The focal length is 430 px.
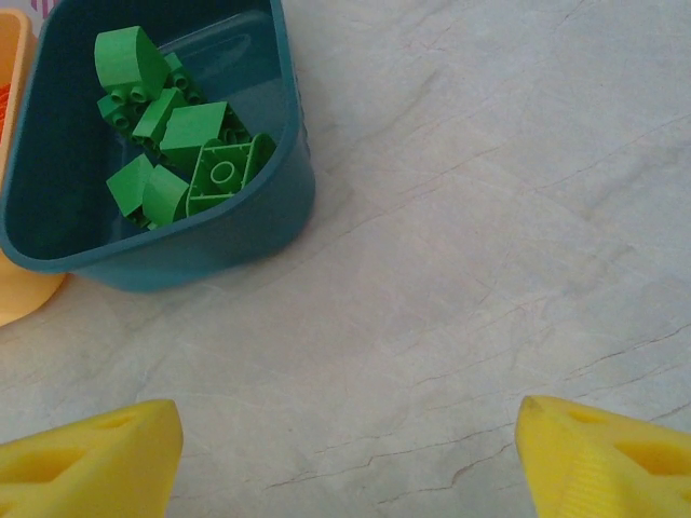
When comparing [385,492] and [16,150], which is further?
[16,150]

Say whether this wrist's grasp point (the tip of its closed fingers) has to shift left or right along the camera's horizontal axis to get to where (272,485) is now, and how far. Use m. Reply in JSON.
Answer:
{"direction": "left", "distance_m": 0.032}

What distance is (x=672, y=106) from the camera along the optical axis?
0.21 meters

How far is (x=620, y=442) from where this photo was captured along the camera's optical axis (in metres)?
0.07

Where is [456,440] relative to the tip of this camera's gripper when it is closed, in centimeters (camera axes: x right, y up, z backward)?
(4.7, -4.0, -8.3)

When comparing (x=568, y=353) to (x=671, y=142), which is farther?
(x=671, y=142)

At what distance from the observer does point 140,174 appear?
0.877 ft

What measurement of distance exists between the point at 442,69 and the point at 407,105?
33 mm

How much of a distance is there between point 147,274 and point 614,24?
29.5 cm

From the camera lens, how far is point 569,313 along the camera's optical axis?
0.605 ft

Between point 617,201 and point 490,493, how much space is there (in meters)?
0.14

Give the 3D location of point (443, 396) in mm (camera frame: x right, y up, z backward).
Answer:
(45, -59, -184)

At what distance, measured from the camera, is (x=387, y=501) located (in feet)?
0.57

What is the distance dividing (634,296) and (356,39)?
0.23 m

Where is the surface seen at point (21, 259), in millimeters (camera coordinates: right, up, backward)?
(-148, 0, -195)

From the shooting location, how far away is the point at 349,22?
11.96 inches

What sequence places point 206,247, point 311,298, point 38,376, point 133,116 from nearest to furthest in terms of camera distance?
1. point 206,247
2. point 311,298
3. point 38,376
4. point 133,116

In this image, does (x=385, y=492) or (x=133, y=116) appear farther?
(x=133, y=116)

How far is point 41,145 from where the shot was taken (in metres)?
0.25

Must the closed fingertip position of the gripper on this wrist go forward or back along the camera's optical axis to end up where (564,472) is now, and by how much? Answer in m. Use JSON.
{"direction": "back", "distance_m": 0.018}

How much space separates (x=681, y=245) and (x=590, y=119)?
0.260 ft

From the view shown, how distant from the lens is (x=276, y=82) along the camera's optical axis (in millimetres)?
293

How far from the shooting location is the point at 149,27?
323 millimetres

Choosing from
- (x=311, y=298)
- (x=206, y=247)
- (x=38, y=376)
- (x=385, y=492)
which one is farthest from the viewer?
(x=38, y=376)

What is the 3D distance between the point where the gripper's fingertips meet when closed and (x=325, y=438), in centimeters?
10.8

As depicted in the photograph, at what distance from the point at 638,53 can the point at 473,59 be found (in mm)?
87

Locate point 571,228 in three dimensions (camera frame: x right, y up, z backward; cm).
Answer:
(10.9, 1.5, -20.0)
